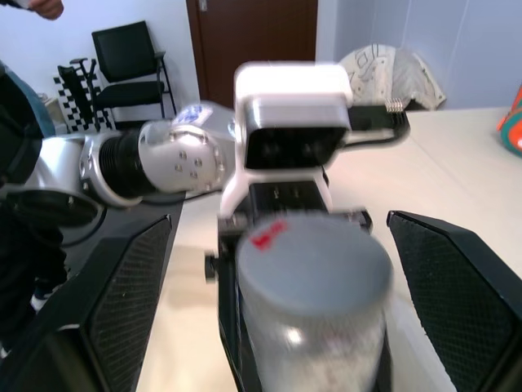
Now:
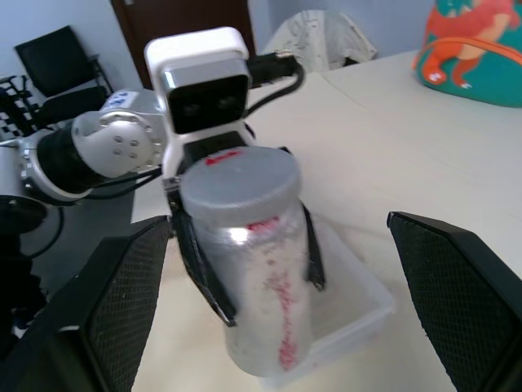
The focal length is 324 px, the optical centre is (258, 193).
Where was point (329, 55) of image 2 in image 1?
[393, 94]
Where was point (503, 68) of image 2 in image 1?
out of view
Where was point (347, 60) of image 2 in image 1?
[411, 101]
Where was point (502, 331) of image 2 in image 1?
on the gripper
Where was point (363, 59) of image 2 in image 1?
[429, 104]
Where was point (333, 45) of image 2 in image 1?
[399, 84]
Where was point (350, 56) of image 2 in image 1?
[416, 99]
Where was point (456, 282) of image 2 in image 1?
on the gripper
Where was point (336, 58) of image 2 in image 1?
[400, 98]
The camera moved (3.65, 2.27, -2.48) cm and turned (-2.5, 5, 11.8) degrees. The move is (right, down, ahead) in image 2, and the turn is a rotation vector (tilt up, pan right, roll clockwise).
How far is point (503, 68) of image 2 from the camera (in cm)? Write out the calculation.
In image 1: out of view, so can't triangulate
Depth by eye ≈ 46.3 cm
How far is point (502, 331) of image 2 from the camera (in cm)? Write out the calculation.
In image 1: it moves with the camera, so can't triangulate
Depth by eye ≈ 5.7 cm
